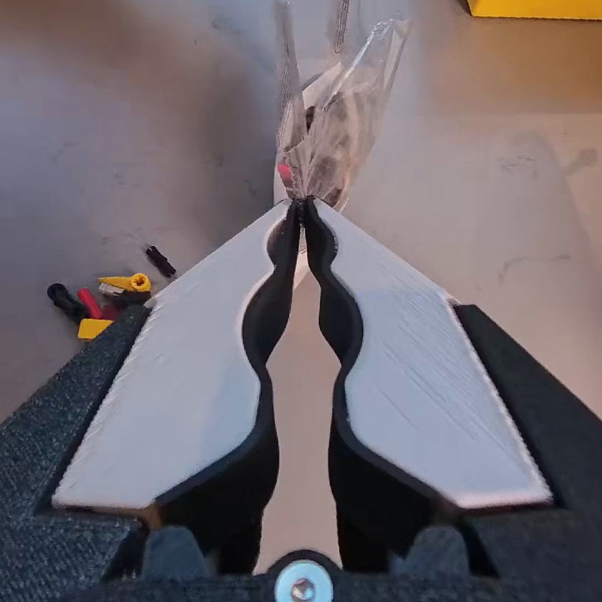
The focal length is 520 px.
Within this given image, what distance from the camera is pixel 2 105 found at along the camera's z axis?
25.6 cm

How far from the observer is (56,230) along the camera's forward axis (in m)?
0.237

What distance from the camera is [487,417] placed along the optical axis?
7.6 centimetres

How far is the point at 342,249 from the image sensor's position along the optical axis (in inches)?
4.38

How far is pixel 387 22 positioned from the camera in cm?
30.0

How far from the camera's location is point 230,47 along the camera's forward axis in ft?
0.928

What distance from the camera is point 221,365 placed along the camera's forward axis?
0.084 metres
